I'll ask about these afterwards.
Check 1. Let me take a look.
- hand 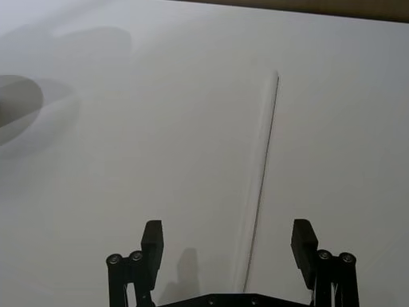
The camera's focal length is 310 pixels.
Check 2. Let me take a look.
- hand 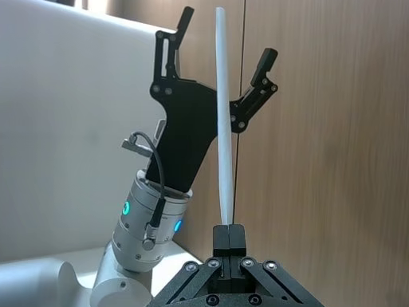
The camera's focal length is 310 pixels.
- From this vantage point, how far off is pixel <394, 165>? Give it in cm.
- 43.1 cm.
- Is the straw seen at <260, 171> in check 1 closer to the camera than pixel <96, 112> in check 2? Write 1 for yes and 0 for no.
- 1
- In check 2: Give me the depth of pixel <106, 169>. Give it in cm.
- 96.7 cm.
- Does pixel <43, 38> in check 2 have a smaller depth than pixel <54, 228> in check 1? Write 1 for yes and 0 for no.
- 0
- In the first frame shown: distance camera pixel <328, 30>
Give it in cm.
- 38.0 cm.
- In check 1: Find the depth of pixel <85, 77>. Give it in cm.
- 32.0 cm.
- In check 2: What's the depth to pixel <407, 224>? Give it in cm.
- 41.3 cm.
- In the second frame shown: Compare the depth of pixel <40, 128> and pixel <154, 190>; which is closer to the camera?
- Pixel <154, 190>.
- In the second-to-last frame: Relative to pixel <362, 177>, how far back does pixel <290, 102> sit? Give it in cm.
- 4.6 cm.
